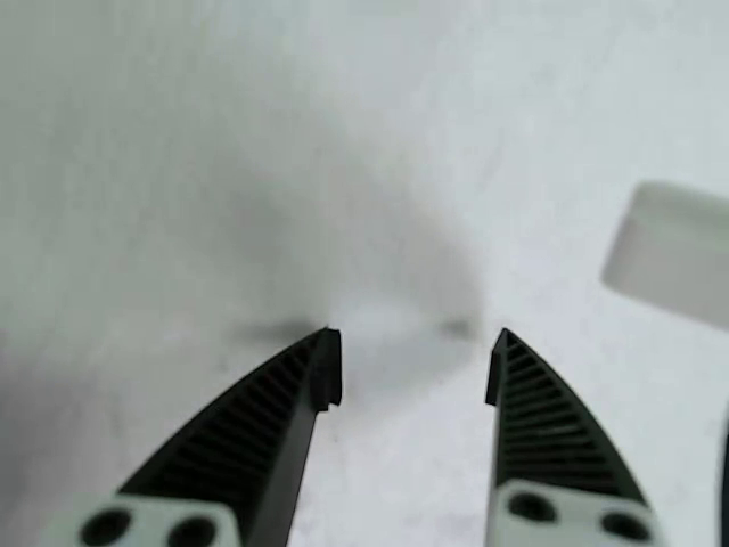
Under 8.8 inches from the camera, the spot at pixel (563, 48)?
Yes.
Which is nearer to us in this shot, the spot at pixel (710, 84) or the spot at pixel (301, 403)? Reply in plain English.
Out of the spot at pixel (710, 84) and the spot at pixel (301, 403), closest to the camera is the spot at pixel (301, 403).
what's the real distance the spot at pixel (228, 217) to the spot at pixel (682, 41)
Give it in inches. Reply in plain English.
Straight-line distance, the spot at pixel (228, 217) to the spot at pixel (682, 41): 4.9 inches.
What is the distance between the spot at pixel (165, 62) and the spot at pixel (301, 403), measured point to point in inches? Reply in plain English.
Taking depth into account, the spot at pixel (165, 62) and the spot at pixel (301, 403) are 3.3 inches apart.
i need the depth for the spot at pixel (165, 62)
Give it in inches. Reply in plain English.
The camera depth at the spot at pixel (165, 62) is 4.7 inches.
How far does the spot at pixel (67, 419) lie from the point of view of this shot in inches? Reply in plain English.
The spot at pixel (67, 419) lies at roughly 5.2 inches from the camera.
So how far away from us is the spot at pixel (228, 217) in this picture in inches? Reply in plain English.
The range from the camera to the spot at pixel (228, 217) is 5.0 inches.
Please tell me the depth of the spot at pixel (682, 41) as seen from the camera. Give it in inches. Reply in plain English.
The spot at pixel (682, 41) appears at a camera distance of 5.2 inches.
